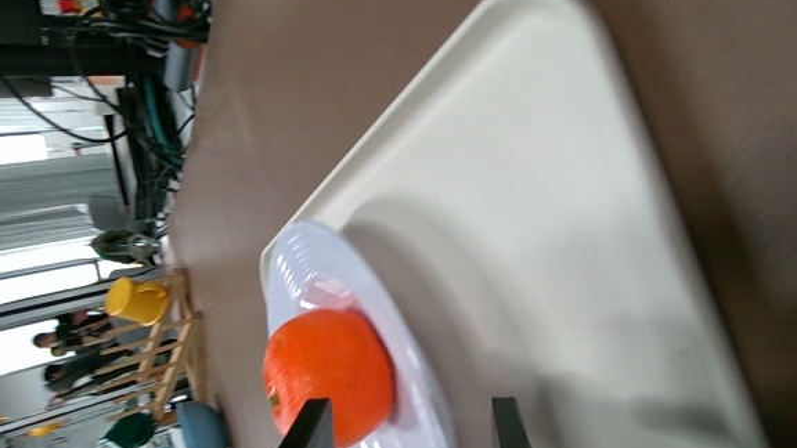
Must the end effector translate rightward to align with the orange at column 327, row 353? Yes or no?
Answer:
No.
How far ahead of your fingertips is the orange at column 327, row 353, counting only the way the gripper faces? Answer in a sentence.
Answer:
Along the gripper's pointing direction, the orange at column 327, row 353 lies ahead of the fingertips by 3.9 in.
